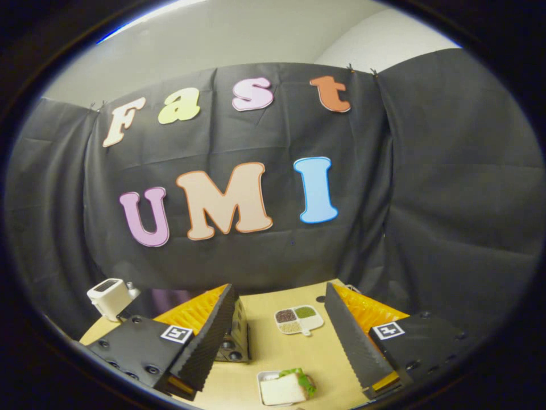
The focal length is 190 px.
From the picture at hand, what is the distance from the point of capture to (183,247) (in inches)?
29.26

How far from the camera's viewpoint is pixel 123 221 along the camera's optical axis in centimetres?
71.3

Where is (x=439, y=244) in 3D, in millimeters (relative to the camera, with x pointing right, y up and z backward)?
(682, -178, -519)

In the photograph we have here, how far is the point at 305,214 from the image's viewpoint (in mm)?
781

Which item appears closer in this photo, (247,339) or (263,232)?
(247,339)

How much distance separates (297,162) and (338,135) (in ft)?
0.860

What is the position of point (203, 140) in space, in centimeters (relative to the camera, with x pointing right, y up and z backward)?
(-29.6, 31.7, -71.6)

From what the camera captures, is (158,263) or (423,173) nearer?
(423,173)

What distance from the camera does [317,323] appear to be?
1.653ft

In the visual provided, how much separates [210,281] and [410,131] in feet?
4.058

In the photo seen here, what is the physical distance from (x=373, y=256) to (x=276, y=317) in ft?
2.144

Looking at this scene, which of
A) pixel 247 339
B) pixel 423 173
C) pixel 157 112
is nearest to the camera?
pixel 247 339

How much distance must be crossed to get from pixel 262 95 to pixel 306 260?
2.942ft

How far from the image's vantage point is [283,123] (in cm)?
74.2

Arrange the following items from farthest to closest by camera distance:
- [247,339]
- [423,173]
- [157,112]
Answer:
[157,112]
[423,173]
[247,339]

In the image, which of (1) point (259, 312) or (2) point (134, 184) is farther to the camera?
(2) point (134, 184)

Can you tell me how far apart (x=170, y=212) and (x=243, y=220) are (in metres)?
0.331

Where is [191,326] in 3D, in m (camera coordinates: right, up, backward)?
(-0.047, -0.076, -0.075)

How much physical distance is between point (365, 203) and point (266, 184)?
0.484 meters

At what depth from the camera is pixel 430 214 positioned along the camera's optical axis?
57.7 centimetres

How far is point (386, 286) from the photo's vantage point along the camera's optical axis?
845 mm

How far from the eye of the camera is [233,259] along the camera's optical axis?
0.767 metres

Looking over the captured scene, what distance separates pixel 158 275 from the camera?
2.435 feet
